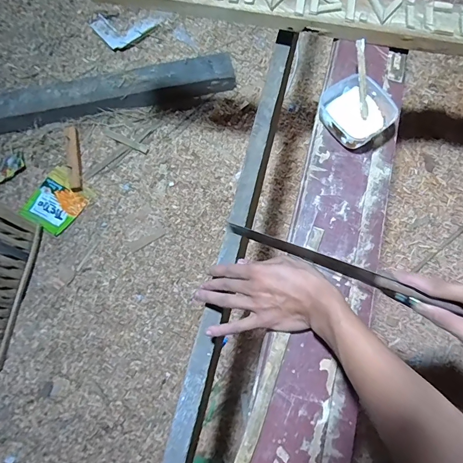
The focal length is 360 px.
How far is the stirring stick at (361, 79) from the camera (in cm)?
52.7
